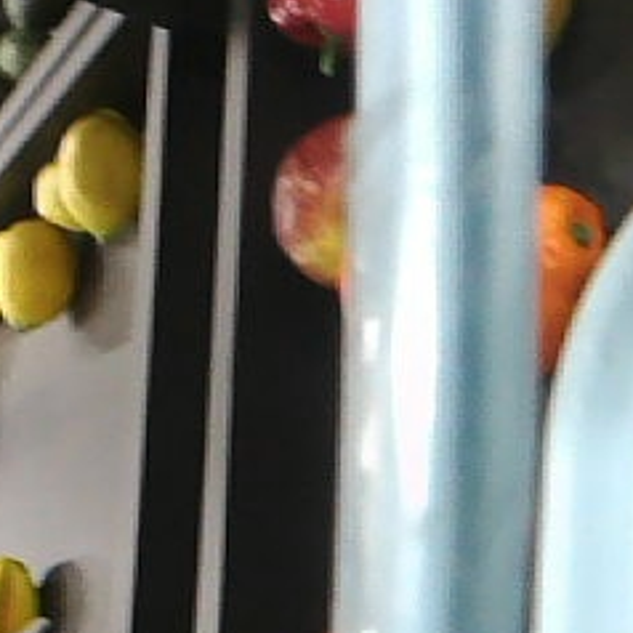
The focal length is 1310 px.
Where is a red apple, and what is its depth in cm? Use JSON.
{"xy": [309, 192], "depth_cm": 54.8}
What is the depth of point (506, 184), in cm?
8.2
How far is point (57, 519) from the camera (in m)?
1.000
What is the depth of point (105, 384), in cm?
95.2
